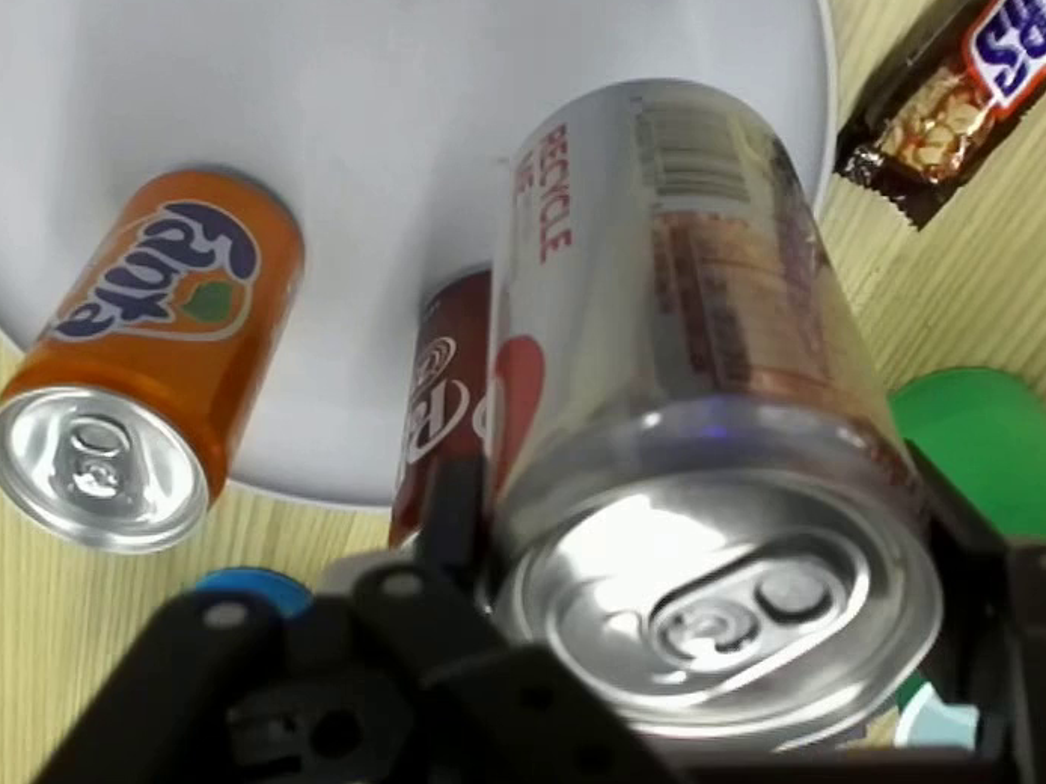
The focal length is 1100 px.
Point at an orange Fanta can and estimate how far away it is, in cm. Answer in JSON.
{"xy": [146, 355], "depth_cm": 25.9}
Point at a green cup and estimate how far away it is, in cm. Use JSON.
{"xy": [1006, 447], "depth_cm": 31.8}
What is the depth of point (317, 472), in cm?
38.9
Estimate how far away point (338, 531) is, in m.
0.420
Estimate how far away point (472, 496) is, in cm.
14.7
